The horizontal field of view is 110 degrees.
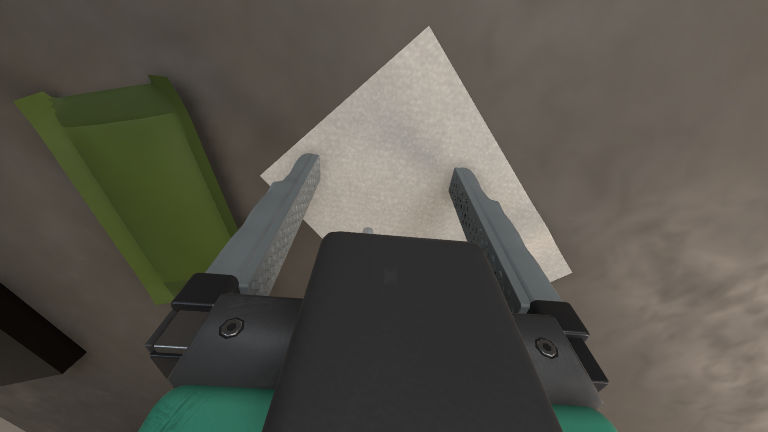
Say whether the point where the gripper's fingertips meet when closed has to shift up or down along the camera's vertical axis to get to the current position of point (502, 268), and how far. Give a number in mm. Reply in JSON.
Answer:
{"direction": "down", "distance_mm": 45}

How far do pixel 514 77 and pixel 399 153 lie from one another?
77 millimetres

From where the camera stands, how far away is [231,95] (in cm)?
16.6

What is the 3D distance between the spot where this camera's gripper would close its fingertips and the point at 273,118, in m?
0.08

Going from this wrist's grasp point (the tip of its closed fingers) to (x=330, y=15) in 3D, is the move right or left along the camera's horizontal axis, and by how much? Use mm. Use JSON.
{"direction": "left", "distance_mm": 30}

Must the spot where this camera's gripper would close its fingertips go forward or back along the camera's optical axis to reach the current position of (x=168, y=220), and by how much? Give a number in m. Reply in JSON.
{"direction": "forward", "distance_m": 0.033}

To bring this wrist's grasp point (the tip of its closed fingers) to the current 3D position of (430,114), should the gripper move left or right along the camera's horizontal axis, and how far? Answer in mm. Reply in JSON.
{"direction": "right", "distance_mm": 27}

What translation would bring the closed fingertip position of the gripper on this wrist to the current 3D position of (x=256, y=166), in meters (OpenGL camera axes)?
(-0.089, 0.008, -0.020)

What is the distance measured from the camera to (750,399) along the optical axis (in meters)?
0.27

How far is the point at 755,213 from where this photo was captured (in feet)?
0.58

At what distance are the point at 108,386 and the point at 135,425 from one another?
94mm

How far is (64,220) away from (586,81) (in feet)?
1.27

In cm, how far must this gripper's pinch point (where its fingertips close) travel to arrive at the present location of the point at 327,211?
5.8

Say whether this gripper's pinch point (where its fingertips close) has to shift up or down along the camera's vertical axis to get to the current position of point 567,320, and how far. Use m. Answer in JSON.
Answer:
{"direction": "down", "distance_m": 0.056}

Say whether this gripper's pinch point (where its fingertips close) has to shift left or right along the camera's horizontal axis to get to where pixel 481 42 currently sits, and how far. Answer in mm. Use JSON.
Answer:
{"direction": "right", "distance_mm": 51}

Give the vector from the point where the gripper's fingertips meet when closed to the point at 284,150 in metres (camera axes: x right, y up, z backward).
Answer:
(-0.068, 0.017, -0.013)

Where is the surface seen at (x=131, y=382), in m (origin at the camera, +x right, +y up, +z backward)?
(-0.306, -0.201, -0.327)

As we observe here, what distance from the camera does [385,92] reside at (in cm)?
15.9

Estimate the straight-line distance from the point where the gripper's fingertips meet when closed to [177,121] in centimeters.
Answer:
13.6

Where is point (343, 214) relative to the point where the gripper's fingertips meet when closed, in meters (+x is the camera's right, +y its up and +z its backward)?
(-0.031, -0.025, -0.032)
